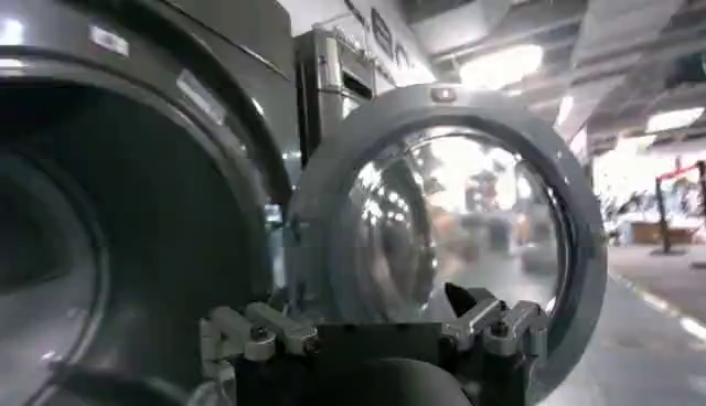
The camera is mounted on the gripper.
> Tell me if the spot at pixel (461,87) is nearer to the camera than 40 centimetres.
no
